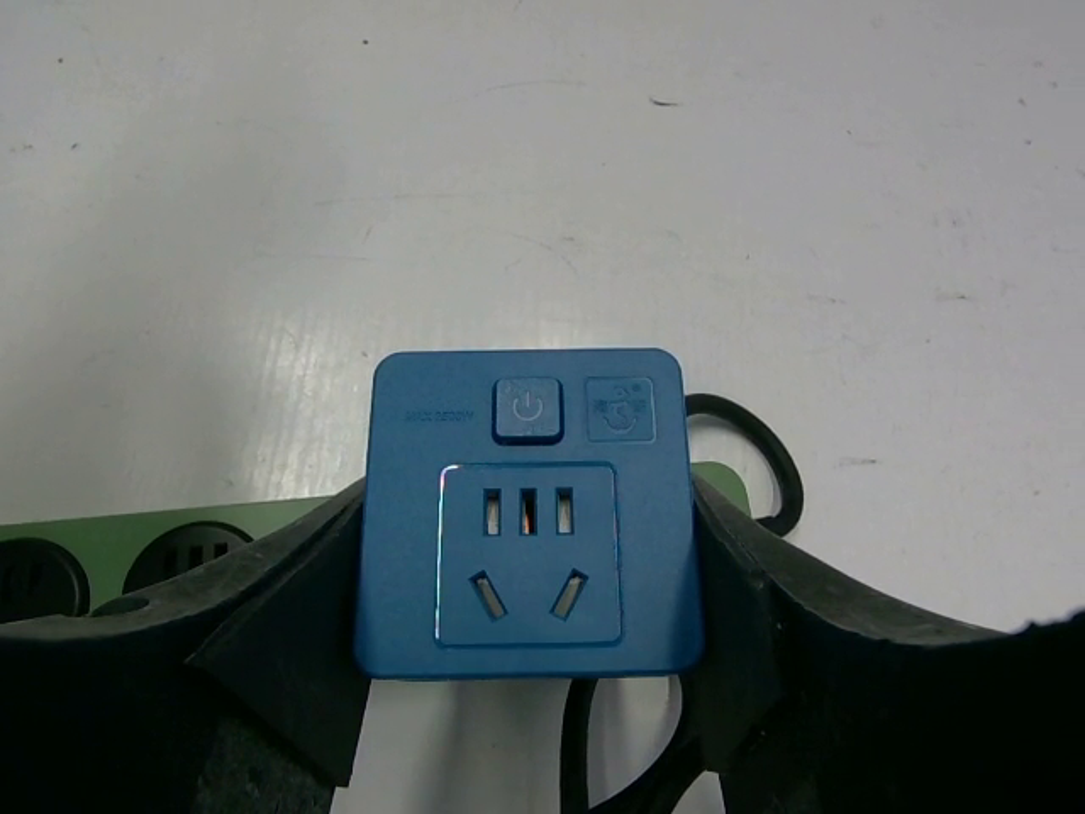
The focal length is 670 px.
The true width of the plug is 5 centimeters.
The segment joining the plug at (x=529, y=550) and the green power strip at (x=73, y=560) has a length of 13 centimeters.
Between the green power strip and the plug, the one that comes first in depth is the plug.
